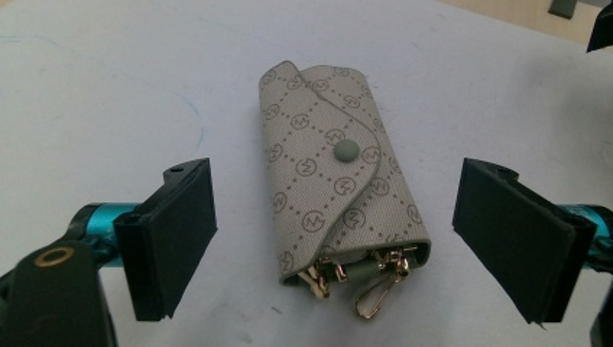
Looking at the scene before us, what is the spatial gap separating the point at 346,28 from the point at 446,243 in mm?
170

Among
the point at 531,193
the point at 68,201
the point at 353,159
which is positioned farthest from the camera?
the point at 68,201

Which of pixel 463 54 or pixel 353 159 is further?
pixel 463 54

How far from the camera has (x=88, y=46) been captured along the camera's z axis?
0.688 feet

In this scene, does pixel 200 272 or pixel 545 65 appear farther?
pixel 545 65

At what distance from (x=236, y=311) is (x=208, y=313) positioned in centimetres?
1.1

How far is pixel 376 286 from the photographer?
0.419 feet

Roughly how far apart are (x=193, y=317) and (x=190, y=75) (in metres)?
0.149

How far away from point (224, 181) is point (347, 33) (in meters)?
0.149

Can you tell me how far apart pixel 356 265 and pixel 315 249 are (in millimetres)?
23

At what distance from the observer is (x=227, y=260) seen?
13.4 cm

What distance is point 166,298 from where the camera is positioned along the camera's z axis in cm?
7.2

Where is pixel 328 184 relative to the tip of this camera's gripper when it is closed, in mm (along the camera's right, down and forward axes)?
(-2, -2, 0)

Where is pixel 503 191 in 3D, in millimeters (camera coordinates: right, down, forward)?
(51, 5, 80)

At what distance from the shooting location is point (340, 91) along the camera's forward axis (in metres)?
0.147

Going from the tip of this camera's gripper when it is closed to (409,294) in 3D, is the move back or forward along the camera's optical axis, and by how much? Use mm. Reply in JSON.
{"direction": "forward", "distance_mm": 20}

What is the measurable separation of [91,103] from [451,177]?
0.209 meters

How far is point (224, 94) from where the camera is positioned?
0.197 meters

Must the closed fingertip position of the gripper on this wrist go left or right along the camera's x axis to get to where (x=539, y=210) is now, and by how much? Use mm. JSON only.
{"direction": "right", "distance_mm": 42}

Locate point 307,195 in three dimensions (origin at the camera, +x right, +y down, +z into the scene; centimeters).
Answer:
(0.1, 0.8, 11.3)

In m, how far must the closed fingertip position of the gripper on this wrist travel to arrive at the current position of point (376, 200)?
0.017

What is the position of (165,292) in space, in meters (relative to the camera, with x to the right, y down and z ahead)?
(-0.032, 0.027, 0.071)

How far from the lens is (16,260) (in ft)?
0.407

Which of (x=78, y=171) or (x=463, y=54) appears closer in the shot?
(x=78, y=171)

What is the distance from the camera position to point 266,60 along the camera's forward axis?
0.218 metres

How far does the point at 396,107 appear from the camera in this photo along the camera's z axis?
7.94 inches

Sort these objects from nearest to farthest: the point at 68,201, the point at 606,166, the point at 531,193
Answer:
the point at 531,193 → the point at 68,201 → the point at 606,166
